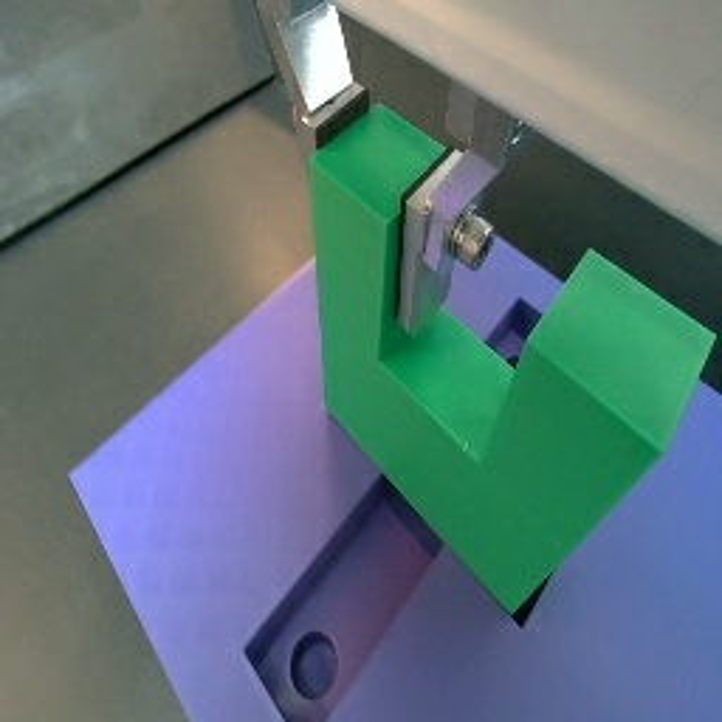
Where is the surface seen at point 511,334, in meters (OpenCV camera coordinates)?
(0.090, -0.011, 0.248)

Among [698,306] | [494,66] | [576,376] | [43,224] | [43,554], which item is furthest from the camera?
[43,224]

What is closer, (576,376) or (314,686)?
(576,376)

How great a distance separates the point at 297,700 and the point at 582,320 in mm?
146

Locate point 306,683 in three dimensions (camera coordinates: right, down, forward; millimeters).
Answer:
(-19, 99, 179)

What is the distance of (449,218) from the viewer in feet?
0.354

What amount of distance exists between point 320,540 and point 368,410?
0.144ft

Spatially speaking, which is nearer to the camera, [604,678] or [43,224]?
[604,678]

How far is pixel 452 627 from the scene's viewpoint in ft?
0.526

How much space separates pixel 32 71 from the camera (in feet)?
1.153

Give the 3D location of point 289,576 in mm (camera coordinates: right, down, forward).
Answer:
(-25, 63, 170)

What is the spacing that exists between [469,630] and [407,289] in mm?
98

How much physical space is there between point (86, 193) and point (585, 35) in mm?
408

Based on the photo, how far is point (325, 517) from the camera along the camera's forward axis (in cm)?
18.1

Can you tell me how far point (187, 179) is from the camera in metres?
0.380

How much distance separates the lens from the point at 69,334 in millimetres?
301

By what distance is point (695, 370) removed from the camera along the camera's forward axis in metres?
0.093

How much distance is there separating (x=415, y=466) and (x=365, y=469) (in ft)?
0.099

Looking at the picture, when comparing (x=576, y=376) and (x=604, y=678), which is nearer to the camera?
(x=576, y=376)

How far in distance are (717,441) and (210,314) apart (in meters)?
0.289

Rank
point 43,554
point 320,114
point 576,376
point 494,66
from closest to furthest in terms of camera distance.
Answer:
point 494,66
point 576,376
point 320,114
point 43,554

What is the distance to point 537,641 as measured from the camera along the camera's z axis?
157 millimetres

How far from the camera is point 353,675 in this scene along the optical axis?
0.562 ft
